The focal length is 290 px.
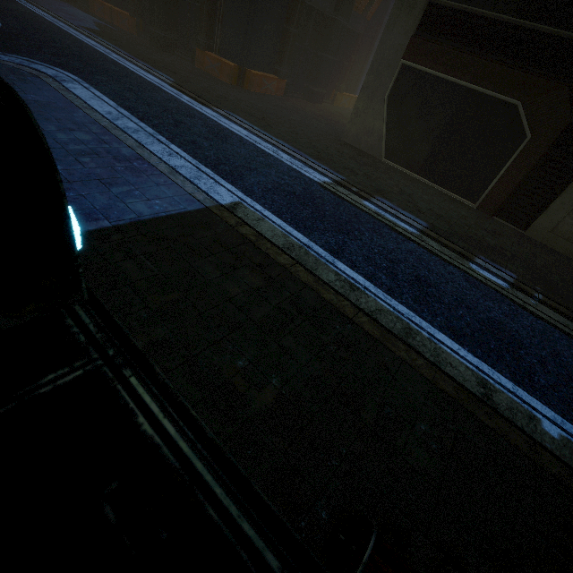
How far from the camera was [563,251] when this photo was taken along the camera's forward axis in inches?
379

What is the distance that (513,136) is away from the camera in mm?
9430

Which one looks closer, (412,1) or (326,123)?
(412,1)

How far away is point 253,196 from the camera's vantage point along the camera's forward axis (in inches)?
239

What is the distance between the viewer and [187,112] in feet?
30.2

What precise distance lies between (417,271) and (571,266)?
22.9ft

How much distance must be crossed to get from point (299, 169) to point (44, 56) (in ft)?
29.6

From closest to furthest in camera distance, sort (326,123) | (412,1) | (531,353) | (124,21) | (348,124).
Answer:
(531,353), (412,1), (348,124), (326,123), (124,21)

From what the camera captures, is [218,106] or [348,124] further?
[348,124]

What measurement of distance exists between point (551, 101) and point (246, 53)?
43.4 feet

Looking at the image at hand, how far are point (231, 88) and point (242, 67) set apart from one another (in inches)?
63.0

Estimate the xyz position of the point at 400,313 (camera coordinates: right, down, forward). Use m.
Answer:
(1.79, 0.43, 4.50)

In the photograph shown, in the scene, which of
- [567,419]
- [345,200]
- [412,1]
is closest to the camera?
[567,419]

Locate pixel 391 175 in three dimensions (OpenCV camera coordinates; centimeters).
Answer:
(392, -412, 1067)

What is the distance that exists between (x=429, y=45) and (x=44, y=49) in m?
13.2

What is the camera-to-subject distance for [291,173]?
783cm

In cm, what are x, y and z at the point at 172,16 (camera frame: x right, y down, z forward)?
(-630, -1491, 1582)

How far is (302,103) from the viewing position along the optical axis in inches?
691

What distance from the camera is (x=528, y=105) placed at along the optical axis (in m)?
8.93

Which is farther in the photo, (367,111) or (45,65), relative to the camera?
(367,111)

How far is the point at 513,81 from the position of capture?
895 cm

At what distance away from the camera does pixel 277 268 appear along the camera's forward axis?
4.44 meters

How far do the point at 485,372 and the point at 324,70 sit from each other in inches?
789
